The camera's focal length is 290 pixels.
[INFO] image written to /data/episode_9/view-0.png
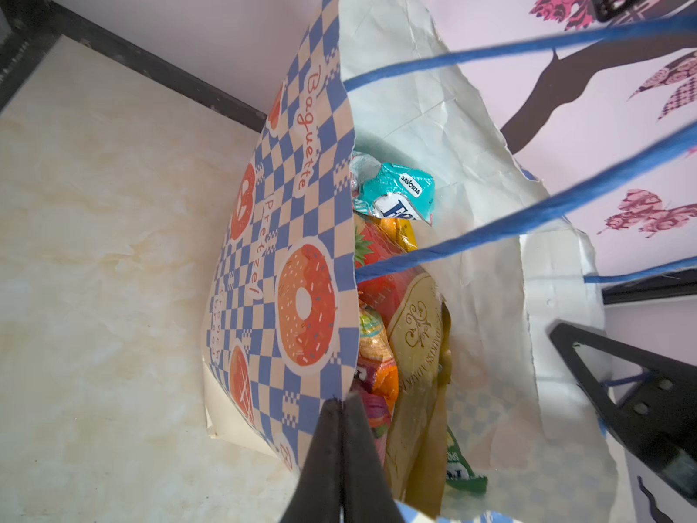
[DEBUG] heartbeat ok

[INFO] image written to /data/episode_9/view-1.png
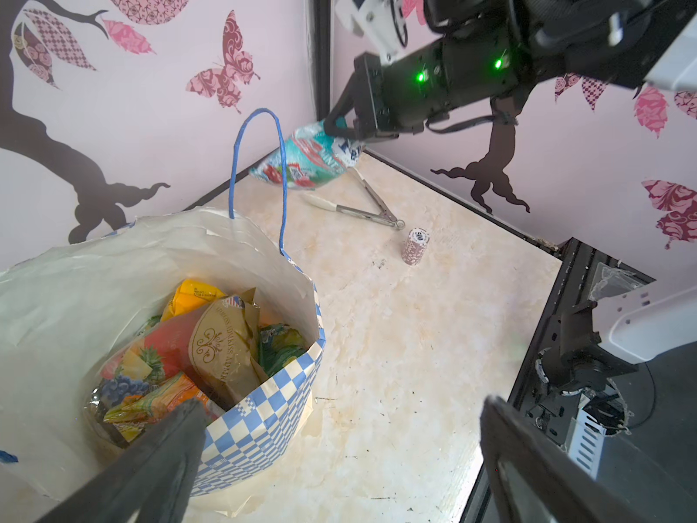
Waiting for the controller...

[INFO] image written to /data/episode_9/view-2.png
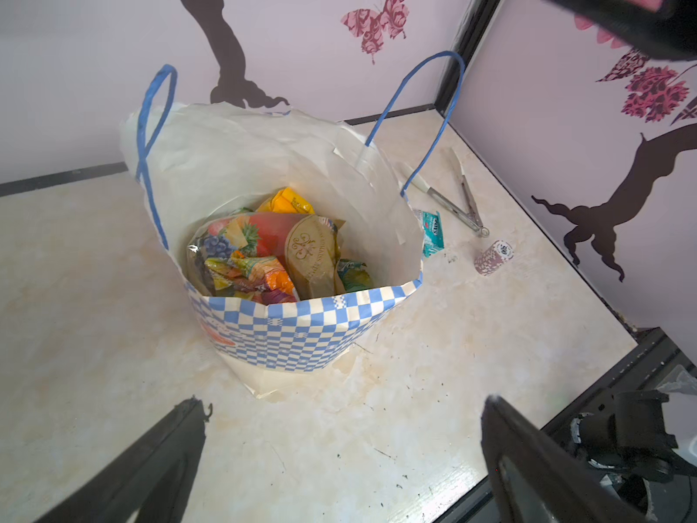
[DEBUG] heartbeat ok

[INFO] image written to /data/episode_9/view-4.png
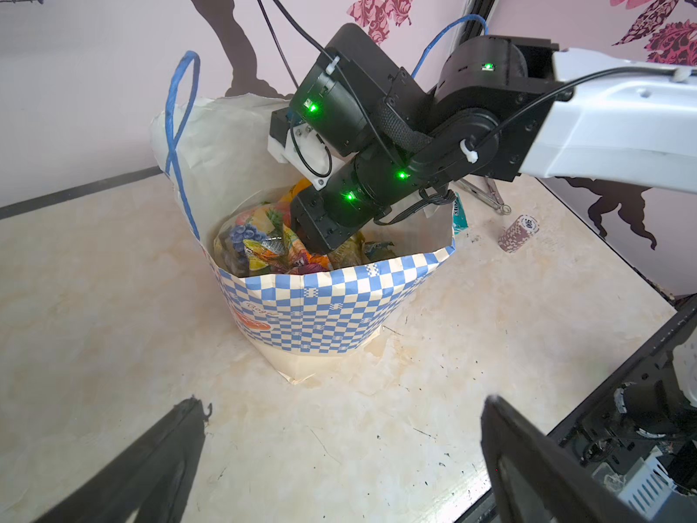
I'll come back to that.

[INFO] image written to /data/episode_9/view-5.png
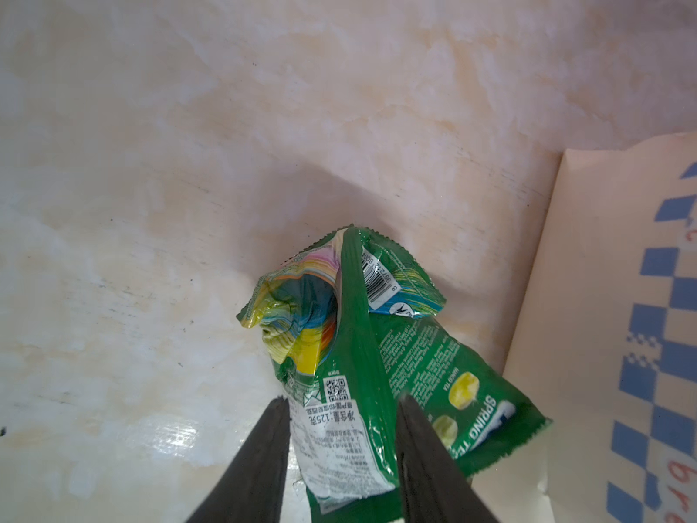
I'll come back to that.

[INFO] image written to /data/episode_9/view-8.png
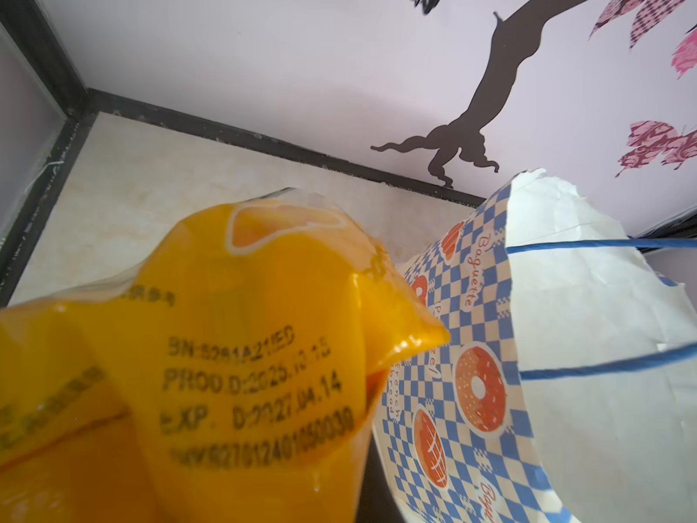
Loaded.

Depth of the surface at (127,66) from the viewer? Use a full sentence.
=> The surface at (127,66) has a depth from the camera of 378 mm.
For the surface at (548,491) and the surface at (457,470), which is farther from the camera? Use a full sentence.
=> From the camera's viewpoint, the farther of the surface at (548,491) and the surface at (457,470) is the surface at (457,470).
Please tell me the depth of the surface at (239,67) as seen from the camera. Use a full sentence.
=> The surface at (239,67) appears at a camera distance of 381 mm.
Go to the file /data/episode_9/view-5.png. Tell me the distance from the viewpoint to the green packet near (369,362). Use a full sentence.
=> The range from the camera to the green packet near (369,362) is 119 mm.
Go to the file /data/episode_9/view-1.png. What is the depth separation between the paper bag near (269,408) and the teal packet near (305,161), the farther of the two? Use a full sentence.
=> Taking the paper bag near (269,408) as the reference, the teal packet near (305,161) is farther away by 113 mm.
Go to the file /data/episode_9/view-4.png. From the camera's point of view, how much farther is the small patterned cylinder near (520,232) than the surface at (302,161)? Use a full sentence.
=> From the viewpoint, the small patterned cylinder near (520,232) is farther than the surface at (302,161) by approximately 281 mm.
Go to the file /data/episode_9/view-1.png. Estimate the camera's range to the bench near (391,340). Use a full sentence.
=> The bench near (391,340) appears at a camera distance of 529 mm.
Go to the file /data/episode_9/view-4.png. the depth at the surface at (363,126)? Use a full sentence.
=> The image puts the surface at (363,126) at a depth of 217 mm.
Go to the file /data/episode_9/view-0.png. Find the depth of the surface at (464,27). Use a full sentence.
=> The distance from the camera to the surface at (464,27) is 296 mm.
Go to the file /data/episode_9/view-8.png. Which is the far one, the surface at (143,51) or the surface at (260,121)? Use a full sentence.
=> Ranking the surface at (143,51) and the surface at (260,121) by depth, the farther comes out as the surface at (260,121).
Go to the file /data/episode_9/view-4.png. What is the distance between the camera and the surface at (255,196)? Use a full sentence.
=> The distance from the camera to the surface at (255,196) comes out to 492 mm.
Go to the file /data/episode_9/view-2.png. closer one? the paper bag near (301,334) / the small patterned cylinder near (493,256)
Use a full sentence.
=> Of the two, the paper bag near (301,334) and the small patterned cylinder near (493,256), the one nearest the camera is the paper bag.
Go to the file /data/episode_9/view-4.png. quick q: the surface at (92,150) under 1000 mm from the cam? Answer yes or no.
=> Yes
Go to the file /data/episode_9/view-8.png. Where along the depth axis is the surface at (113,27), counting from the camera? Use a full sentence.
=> The z-distance from the camera to the surface at (113,27) is 334 mm.
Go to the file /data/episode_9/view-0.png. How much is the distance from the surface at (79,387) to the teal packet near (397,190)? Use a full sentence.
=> The surface at (79,387) and the teal packet near (397,190) sit about 313 mm from each other.
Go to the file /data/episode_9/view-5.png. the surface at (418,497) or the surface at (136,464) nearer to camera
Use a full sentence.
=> Checking the surface at (418,497) against the surface at (136,464), the one with less depth is the surface at (418,497).
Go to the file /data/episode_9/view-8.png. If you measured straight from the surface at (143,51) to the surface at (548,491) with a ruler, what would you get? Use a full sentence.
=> The Euclidean distance from the surface at (143,51) to the surface at (548,491) measures 555 mm.
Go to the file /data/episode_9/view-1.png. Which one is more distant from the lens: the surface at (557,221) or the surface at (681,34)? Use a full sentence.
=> In terms of distance to the camera, between the surface at (557,221) and the surface at (681,34) the larger belongs to the surface at (557,221).
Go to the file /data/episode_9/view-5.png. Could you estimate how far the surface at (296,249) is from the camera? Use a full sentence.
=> The surface at (296,249) has a depth from the camera of 176 mm.
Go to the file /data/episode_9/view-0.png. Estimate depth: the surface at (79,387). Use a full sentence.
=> Seen from the camera, the surface at (79,387) lies at a depth of 244 mm.
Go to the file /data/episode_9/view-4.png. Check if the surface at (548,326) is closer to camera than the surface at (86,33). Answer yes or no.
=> No
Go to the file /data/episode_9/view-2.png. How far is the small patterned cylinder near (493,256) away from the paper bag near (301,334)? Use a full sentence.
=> The direct distance between the small patterned cylinder near (493,256) and the paper bag near (301,334) works out to 454 mm.
